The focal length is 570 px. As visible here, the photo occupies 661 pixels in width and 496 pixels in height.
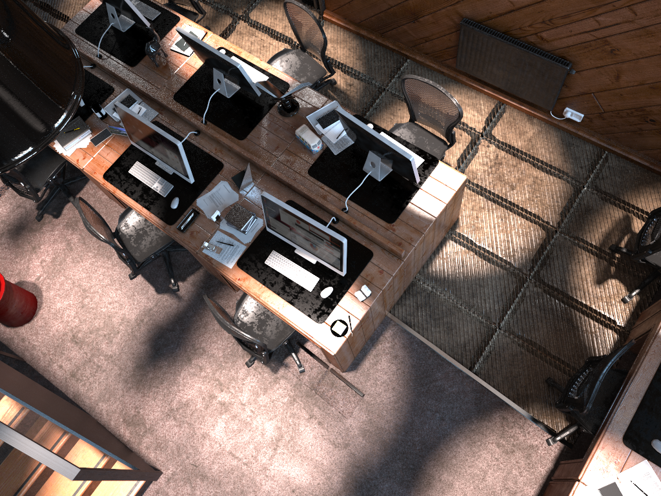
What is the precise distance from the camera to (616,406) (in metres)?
3.74

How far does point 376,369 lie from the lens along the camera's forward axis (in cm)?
473

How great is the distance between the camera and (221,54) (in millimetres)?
4506

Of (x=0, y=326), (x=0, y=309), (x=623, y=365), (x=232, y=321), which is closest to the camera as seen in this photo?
(x=232, y=321)

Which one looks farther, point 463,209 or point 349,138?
point 463,209

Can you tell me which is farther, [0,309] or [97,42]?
[97,42]

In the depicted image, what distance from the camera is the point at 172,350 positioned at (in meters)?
4.99

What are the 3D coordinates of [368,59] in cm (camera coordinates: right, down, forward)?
(39, -196, 594)

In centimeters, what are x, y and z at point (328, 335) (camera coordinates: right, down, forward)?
(-1, 63, 413)

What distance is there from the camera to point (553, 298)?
15.7 feet

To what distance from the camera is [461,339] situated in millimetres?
4738

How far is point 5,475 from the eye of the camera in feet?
13.4

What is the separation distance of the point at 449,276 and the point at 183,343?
7.84ft

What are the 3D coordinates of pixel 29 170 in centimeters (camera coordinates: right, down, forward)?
(-281, -72, 534)

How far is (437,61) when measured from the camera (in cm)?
571

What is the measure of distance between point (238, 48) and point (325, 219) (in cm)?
194

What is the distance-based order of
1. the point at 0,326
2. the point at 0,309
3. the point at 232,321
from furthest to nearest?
the point at 0,326 > the point at 0,309 > the point at 232,321

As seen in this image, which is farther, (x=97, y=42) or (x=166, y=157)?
(x=97, y=42)

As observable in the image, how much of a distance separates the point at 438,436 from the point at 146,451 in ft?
7.78

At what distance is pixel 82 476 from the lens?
11.5 ft

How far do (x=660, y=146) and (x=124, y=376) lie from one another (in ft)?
16.4

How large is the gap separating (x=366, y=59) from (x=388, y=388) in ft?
11.0

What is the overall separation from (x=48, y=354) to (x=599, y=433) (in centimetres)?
450
